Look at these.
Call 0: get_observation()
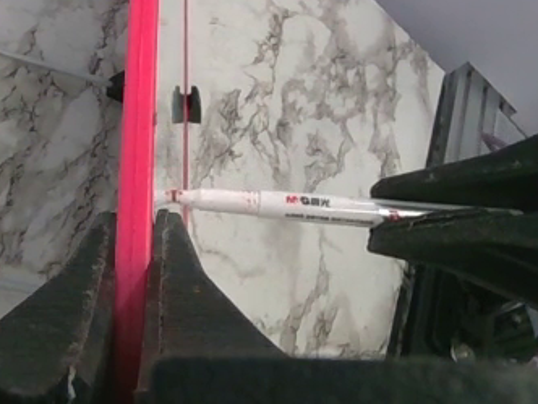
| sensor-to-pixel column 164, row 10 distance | 55 cm. |
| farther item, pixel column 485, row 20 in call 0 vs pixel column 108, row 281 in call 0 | Pixel column 485, row 20 in call 0. |
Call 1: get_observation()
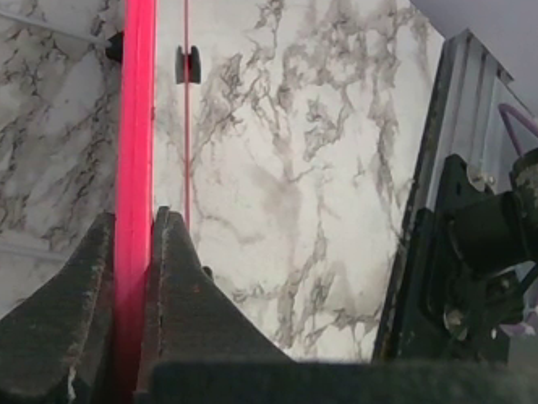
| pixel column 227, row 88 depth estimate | 54 cm. |
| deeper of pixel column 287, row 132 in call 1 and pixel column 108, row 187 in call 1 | Pixel column 287, row 132 in call 1. |
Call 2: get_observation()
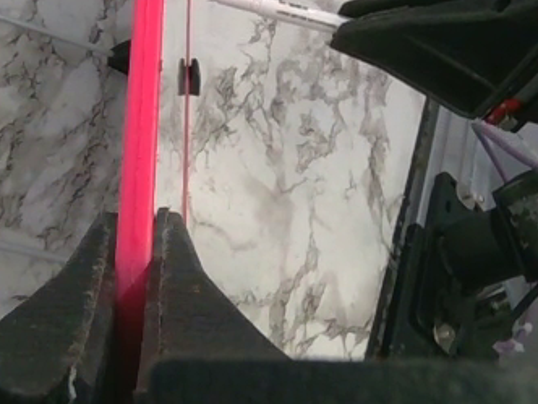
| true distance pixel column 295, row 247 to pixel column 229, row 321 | 46 cm. |
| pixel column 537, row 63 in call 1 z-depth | 87 cm. |
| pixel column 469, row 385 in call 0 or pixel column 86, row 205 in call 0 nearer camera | Pixel column 469, row 385 in call 0. |
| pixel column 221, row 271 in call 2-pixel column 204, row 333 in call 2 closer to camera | Pixel column 204, row 333 in call 2. |
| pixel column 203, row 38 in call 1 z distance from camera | 54 cm. |
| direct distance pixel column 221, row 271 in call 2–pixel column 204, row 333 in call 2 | 40 cm. |
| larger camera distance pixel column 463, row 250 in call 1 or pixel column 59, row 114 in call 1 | Pixel column 463, row 250 in call 1. |
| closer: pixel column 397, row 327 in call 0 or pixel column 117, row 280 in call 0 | Pixel column 117, row 280 in call 0. |
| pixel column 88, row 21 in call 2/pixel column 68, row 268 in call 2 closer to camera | Pixel column 68, row 268 in call 2. |
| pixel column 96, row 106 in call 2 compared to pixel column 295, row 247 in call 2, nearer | Pixel column 96, row 106 in call 2. |
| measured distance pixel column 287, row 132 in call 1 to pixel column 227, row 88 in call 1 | 6 cm. |
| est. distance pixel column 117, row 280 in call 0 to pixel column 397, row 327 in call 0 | 50 cm. |
